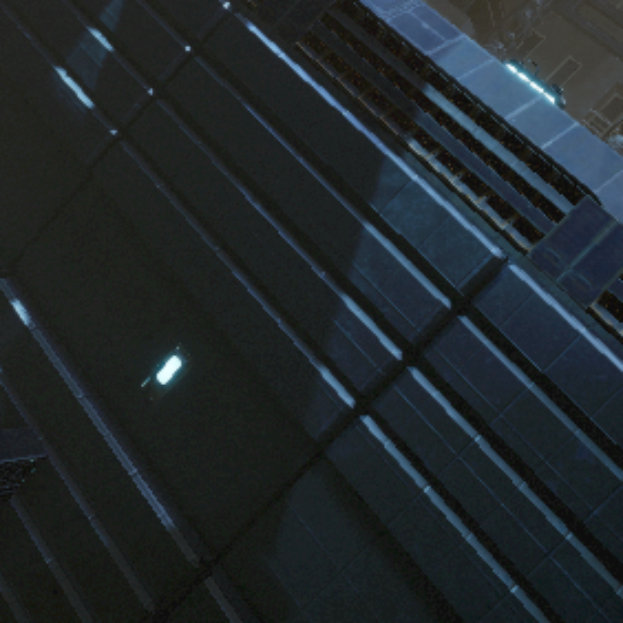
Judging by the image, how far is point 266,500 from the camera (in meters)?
10.3

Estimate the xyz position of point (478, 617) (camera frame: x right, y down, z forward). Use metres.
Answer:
(2.03, 3.61, 9.02)

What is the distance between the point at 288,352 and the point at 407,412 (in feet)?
6.15

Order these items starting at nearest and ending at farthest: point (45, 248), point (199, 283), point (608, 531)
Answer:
point (608, 531)
point (199, 283)
point (45, 248)

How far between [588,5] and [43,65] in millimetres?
15521

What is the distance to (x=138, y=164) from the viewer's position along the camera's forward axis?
1131 centimetres

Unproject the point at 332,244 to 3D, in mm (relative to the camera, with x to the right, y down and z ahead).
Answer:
(312, -1009, 10019)

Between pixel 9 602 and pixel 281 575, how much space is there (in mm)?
4442

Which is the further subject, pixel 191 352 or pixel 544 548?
pixel 191 352

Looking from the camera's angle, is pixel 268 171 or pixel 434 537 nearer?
pixel 434 537

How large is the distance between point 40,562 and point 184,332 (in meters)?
4.04

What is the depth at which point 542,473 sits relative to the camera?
8.85 meters

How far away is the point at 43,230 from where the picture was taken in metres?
12.3

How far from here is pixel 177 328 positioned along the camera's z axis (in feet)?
36.3

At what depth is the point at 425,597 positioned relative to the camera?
9466 mm

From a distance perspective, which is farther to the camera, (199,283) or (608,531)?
(199,283)

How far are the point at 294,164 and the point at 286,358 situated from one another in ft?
9.32

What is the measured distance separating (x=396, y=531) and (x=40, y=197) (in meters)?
8.00

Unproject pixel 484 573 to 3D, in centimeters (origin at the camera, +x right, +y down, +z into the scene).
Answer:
(213, 311, 902)

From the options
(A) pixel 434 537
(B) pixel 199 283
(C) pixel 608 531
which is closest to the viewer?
(C) pixel 608 531

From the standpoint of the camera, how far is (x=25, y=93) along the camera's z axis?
12.3 metres

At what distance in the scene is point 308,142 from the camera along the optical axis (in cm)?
1027

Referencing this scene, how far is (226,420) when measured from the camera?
1064 centimetres
